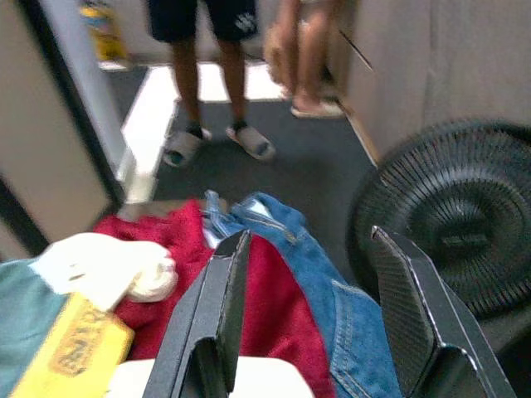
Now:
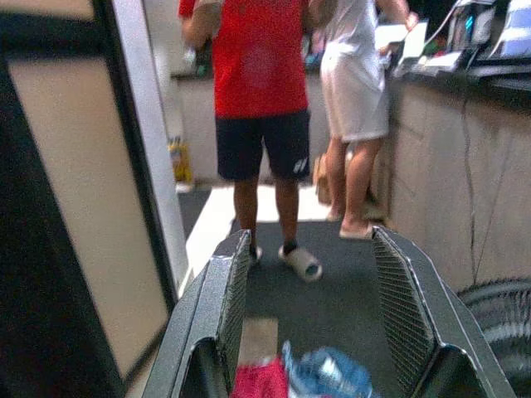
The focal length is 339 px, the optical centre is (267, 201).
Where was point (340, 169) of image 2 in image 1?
[293, 38]
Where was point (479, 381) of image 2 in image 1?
on the gripper
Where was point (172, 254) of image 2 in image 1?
[104, 134]
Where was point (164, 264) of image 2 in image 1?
[94, 144]
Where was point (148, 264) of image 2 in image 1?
[73, 142]
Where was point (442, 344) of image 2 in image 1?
on the gripper
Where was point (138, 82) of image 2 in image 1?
out of view
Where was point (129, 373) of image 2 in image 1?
hidden
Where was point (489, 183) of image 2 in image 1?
[452, 35]
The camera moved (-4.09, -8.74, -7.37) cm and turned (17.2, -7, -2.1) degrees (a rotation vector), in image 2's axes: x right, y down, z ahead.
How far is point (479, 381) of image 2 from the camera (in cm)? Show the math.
In image 1: it moves with the camera, so can't triangulate
Depth: about 6.2 cm
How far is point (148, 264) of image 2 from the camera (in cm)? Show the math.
In image 1: (73, 142)
Lens distortion: small
Without the rotation = (73, 142) rotated by (-17.2, 7, 2.1) degrees = (127, 239)
Shift in y = 239 - 264 = -25 px
Pixels from centre = 239 - 201 = 38 px
Depth = (focal length * move down - pixels from centre * move ahead) / shift = (339 * (-8.74) - 38 * (-7.37)) / (-25) = (-2962.86 - (-280.06)) / (-25) = -2682.8 / (-25) = 107.3 cm
